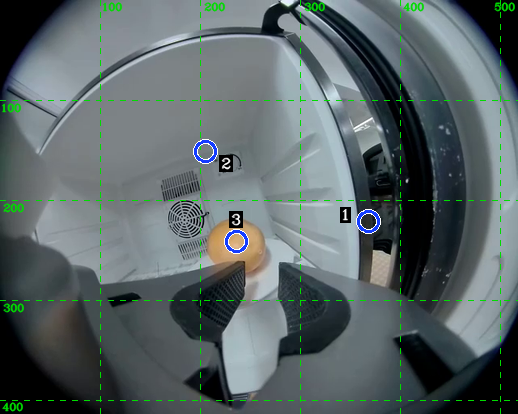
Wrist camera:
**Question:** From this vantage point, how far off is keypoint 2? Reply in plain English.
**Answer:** Estimated at 23.3 centimetres.

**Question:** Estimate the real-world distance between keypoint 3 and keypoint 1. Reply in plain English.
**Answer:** It's about 12.3 centimetres.

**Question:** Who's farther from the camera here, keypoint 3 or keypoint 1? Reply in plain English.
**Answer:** Keypoint 3 sits farther back.

